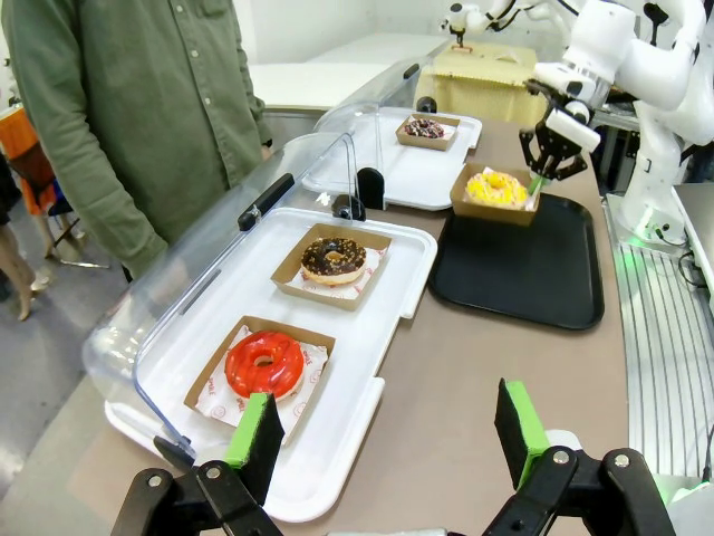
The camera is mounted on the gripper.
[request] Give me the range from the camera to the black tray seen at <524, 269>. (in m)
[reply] 0.587 meters
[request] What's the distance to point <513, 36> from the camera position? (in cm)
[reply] 222.2 centimeters
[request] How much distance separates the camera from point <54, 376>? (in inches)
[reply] 60.6 inches
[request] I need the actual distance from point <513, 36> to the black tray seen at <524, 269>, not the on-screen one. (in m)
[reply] 2.459 meters
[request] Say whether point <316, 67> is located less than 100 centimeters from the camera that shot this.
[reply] no
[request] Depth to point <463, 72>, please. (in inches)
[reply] 67.0 inches
